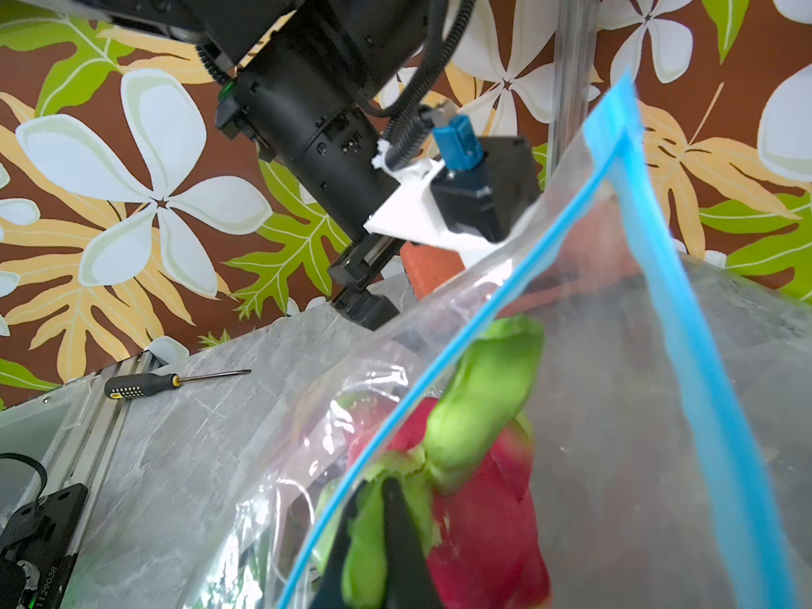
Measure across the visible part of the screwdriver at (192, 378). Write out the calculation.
Actual size ≈ 19.3 cm
Edges: (104, 389), (251, 371)
Size in the image = sqrt((251 - 104)^2 + (389 - 371)^2) = 148 px
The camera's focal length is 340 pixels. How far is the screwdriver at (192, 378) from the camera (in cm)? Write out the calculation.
Distance from the camera = focal length * actual size / size in the image = 340 * 19.3 / 148 = 44.3 cm
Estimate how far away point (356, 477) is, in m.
0.087
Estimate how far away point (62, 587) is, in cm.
28.8
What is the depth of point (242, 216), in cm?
47.6
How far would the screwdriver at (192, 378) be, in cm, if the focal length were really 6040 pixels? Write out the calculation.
Distance from the camera = focal length * actual size / size in the image = 6040 * 19.3 / 148 = 787.6 cm
